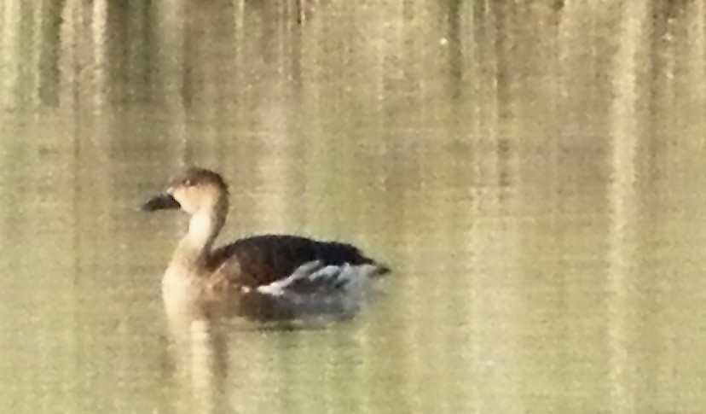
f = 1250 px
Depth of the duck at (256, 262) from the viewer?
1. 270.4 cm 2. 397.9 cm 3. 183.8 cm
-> 3
